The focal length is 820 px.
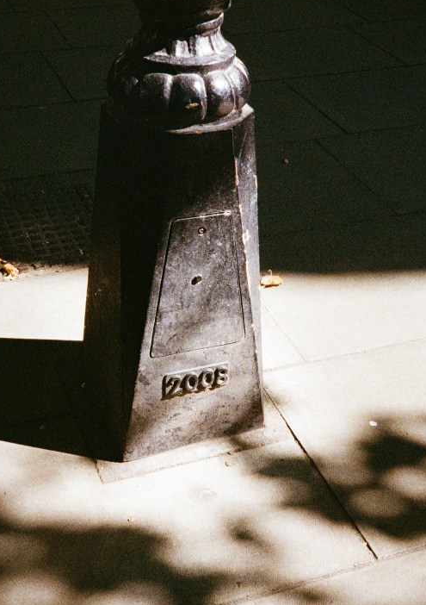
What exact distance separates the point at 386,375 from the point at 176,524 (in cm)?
119

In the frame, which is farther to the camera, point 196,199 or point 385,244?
point 385,244

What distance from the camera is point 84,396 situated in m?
3.25

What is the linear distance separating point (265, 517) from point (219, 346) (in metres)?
0.60

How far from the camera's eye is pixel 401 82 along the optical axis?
6154 millimetres

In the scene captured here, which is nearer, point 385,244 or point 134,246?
point 134,246

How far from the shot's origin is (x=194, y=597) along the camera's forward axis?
252cm

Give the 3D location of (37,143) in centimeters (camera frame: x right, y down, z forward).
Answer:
(-109, -98, 505)

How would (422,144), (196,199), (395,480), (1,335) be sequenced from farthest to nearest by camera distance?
(422,144) → (1,335) → (395,480) → (196,199)

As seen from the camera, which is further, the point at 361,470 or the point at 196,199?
the point at 361,470

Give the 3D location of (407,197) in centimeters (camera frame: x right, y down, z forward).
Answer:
(112, -60, 474)

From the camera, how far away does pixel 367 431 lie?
10.5 ft

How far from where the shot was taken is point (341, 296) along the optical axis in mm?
3925

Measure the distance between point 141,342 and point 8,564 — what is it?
0.81 meters

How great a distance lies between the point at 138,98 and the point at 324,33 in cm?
504

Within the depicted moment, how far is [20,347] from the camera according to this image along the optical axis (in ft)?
11.4

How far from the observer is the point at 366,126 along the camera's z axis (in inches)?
216

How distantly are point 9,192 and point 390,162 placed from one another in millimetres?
2308

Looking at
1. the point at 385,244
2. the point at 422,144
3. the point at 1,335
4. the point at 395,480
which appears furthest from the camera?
the point at 422,144

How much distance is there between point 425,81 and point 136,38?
426 cm

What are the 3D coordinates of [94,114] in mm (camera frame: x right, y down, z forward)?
(-794, -1257, 5451)

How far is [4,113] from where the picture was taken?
17.7 ft

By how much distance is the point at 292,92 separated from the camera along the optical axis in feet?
19.3
